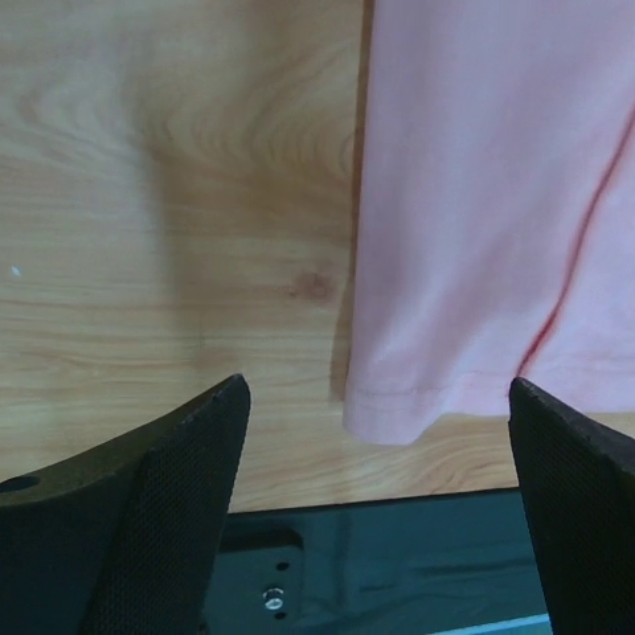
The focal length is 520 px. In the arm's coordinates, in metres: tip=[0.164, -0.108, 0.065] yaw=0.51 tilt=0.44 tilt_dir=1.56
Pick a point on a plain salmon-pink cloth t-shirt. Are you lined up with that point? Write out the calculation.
Plain salmon-pink cloth t-shirt: at (578, 188)
Spot straight below the gripper: (346, 311)
Offset right in the picture ≈ 0.088 m
Offset up in the picture ≈ 0.042 m
Picture right, in the arm's axes = (cos(yaw), sin(yaw)) = (cos(0.51), sin(0.51)) = (0.873, 0.488)
Picture up, in the arm's axes = (-sin(yaw), cos(yaw)) = (-0.488, 0.873)
Move = offset right × picture right + offset up × picture up = 0.088 × (0.873, 0.488) + 0.042 × (-0.488, 0.873) = (0.056, 0.080) m
New position = tip + move = (0.164, -0.108) + (0.056, 0.080) = (0.220, -0.028) m
Length of the move = √(0.056² + 0.080²) = 0.098 m
Lined up (within 0.02 m)? 0.098 ≥ 0.02, so no
